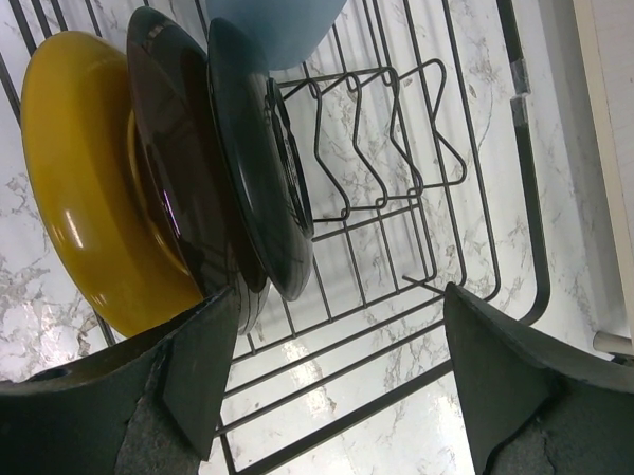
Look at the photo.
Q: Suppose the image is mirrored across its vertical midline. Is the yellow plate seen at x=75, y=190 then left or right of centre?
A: right
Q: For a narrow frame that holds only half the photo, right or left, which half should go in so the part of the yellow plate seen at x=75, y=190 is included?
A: left
